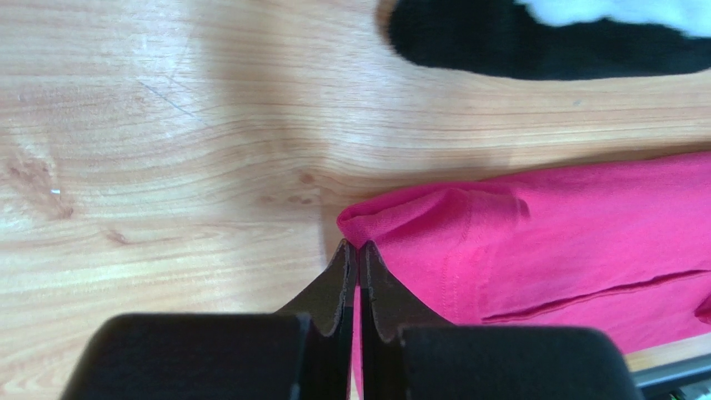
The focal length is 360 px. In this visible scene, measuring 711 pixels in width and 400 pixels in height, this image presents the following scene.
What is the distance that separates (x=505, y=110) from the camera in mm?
152

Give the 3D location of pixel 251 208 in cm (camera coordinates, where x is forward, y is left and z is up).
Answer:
(14.9, 4.5, -0.2)

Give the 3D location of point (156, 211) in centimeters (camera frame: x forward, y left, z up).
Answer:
(13.9, 7.9, -0.3)

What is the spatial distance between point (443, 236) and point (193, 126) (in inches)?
4.44

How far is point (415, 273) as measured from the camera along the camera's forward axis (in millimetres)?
186

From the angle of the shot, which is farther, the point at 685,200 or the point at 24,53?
the point at 685,200

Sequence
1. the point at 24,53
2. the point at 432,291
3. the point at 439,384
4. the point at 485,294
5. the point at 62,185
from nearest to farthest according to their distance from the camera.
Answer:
the point at 439,384
the point at 24,53
the point at 62,185
the point at 432,291
the point at 485,294

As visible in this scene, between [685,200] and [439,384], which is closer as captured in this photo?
[439,384]

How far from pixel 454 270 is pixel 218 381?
0.181 m

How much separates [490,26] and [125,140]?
0.411 ft

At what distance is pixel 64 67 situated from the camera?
10.5 centimetres

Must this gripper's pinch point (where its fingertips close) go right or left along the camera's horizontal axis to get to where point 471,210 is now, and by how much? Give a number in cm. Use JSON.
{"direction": "right", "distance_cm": 5.0}

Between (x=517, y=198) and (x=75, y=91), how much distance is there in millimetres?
178

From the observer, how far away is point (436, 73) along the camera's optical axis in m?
0.134

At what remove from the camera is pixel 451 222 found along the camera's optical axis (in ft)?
0.533

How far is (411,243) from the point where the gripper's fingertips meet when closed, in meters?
0.028

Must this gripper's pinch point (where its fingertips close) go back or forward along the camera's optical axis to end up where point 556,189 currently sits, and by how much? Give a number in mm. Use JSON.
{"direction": "forward", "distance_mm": 29}

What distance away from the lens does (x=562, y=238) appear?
210mm

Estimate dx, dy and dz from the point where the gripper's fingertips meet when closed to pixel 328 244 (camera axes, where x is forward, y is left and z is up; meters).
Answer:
(0.023, 0.015, 0.000)

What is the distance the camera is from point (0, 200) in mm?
122

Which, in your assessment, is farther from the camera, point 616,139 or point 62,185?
point 616,139

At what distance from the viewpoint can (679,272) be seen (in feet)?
0.901

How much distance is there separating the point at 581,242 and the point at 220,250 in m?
0.205

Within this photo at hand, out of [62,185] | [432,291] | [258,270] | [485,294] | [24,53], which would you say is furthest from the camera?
[485,294]

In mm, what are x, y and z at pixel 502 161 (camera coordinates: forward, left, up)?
(168, -67, 20)

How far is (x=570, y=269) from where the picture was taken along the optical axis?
0.232 m
